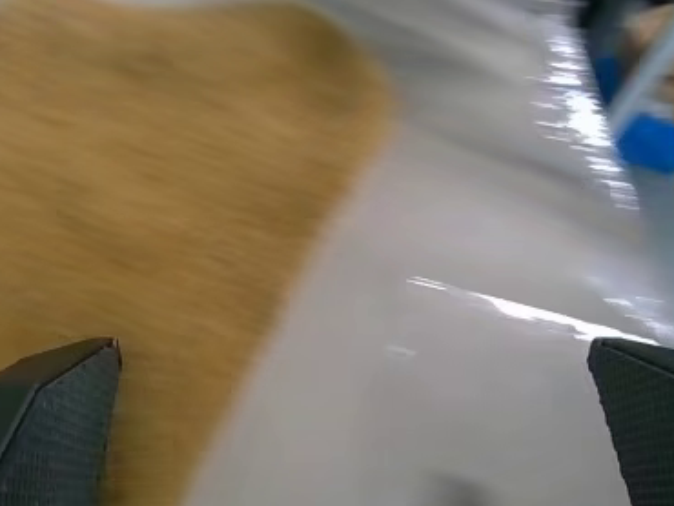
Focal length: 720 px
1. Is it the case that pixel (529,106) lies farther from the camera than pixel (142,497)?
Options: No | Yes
Yes
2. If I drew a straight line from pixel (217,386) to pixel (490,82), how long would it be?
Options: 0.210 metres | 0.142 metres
0.142 metres
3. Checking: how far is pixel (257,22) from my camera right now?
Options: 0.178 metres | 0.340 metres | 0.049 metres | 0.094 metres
0.178 metres
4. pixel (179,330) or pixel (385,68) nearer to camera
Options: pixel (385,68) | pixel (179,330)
pixel (179,330)
